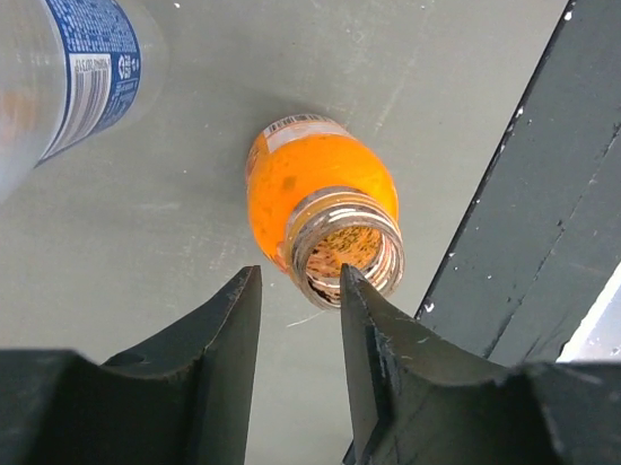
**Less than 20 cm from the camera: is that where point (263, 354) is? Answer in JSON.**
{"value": false}

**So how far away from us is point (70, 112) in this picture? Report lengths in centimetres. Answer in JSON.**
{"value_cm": 9.6}

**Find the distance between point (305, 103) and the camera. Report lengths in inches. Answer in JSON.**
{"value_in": 9.2}

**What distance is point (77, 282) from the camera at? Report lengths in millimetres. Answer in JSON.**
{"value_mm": 252}

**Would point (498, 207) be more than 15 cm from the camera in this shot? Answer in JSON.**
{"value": true}

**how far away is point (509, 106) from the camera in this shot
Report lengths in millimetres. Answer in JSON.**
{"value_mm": 251}

